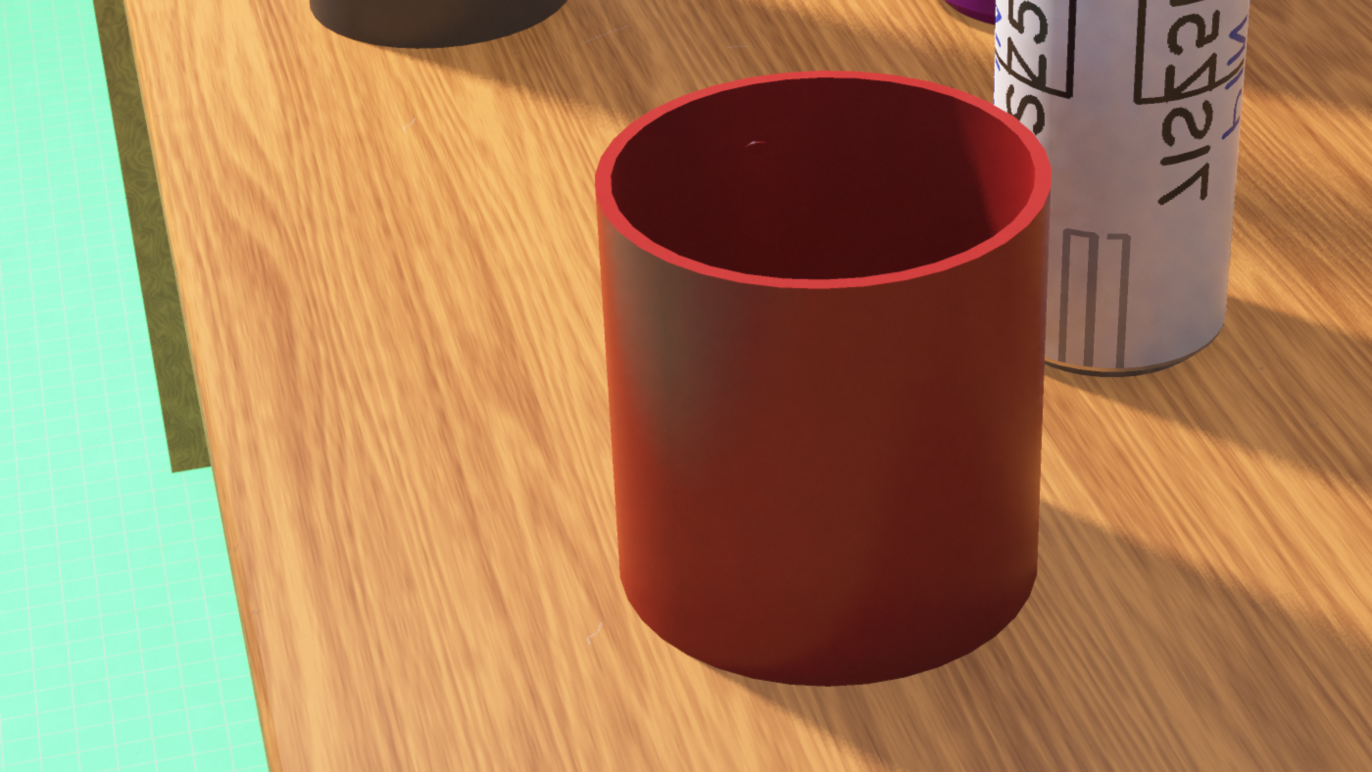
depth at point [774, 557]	20.3 inches
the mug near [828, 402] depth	19.5 inches
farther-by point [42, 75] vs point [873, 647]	68.1 inches
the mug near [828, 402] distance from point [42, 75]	73.2 inches
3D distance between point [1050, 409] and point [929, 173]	3.0 inches
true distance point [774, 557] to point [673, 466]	1.0 inches
